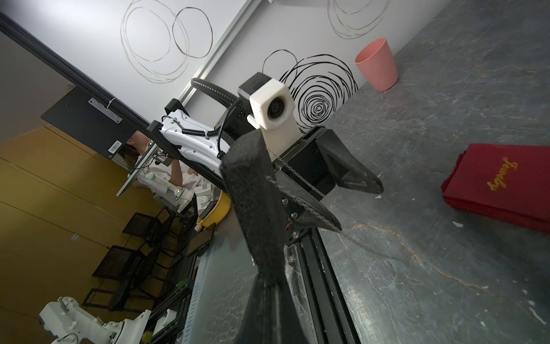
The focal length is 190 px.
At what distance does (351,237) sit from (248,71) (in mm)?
557

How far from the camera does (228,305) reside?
0.491 metres

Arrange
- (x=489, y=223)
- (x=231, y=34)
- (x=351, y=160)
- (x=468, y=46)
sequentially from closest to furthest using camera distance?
(x=351, y=160) < (x=489, y=223) < (x=468, y=46) < (x=231, y=34)

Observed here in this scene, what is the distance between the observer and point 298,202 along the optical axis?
176 millimetres

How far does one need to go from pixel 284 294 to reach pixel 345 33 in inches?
29.00

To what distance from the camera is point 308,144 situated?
0.695 ft

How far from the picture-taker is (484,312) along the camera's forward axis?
201mm

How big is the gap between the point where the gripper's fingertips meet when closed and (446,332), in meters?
0.255

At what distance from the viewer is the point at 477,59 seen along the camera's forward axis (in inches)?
14.64

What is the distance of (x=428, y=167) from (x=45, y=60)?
99.1 cm

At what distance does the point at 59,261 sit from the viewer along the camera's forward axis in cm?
238.0

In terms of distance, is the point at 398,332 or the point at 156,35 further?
the point at 156,35

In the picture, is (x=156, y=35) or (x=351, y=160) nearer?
(x=351, y=160)

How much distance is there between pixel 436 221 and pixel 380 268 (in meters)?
0.101

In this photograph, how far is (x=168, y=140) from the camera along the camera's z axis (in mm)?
435

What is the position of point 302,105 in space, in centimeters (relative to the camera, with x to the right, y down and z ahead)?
(12.0, -22.7, 70.6)

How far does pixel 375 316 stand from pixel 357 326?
29 millimetres

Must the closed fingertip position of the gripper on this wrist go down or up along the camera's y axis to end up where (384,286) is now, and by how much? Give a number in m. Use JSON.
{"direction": "down", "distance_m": 0.103}

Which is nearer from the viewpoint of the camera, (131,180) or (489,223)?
(489,223)

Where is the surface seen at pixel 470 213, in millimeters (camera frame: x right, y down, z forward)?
(265, 52, 253)

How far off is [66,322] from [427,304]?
94.5 centimetres

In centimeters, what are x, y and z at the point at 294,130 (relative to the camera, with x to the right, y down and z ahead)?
(2.8, -4.4, 21.8)

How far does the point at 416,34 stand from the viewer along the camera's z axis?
55.9cm

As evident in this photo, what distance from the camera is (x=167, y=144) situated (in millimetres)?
445

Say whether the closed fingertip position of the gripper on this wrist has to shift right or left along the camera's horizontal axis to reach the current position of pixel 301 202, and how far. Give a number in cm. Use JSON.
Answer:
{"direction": "right", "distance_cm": 2.8}

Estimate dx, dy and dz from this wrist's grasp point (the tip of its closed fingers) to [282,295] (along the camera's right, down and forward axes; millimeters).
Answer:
(5, -6, -20)

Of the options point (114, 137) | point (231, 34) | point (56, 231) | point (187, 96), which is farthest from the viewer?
point (56, 231)
